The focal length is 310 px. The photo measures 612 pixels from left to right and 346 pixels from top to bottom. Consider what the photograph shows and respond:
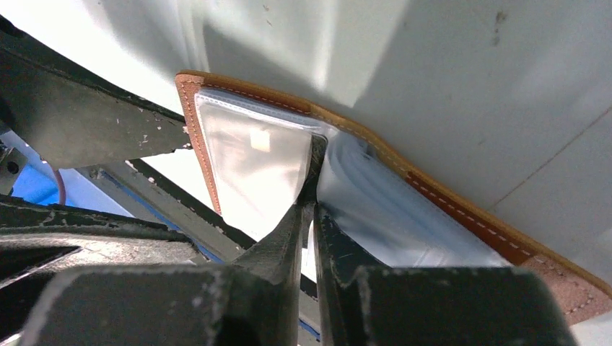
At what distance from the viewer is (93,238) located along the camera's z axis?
9.4 cm

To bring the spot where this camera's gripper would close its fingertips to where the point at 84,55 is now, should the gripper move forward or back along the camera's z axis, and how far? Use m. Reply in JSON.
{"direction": "forward", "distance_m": 0.043}

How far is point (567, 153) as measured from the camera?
7.9cm

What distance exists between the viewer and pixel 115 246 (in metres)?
0.099

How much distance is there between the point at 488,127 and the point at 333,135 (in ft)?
0.159

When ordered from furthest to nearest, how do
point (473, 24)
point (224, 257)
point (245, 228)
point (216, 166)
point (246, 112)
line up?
1. point (224, 257)
2. point (245, 228)
3. point (216, 166)
4. point (246, 112)
5. point (473, 24)

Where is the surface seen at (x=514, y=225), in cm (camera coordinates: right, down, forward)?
(6.7, 1.7, 10.1)

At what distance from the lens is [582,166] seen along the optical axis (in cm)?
7.9

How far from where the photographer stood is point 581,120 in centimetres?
7.3

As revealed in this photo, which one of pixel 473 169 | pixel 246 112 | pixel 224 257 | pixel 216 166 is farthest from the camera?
pixel 224 257

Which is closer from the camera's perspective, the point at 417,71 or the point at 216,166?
the point at 417,71

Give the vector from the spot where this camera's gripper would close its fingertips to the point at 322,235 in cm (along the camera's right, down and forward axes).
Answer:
(0.5, 0.4, -4.4)

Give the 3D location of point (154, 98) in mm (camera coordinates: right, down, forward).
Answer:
(-88, -44, 178)

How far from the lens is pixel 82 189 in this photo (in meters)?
0.443

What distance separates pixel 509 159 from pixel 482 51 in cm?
3.2

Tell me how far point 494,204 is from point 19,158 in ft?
0.674

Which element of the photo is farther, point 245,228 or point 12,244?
point 245,228

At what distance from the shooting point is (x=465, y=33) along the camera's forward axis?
0.247ft

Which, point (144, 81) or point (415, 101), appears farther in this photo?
point (144, 81)

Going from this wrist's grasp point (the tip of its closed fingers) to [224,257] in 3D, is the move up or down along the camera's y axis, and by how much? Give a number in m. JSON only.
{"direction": "down", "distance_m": 0.059}

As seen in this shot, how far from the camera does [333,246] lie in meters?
0.093

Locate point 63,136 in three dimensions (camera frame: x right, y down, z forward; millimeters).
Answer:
(-110, -17, 138)

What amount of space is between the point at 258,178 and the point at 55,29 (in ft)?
0.562

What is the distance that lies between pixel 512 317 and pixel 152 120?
0.477ft

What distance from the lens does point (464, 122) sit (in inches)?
3.50

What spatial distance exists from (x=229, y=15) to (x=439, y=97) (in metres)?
0.078

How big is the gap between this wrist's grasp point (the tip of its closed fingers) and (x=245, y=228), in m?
0.054
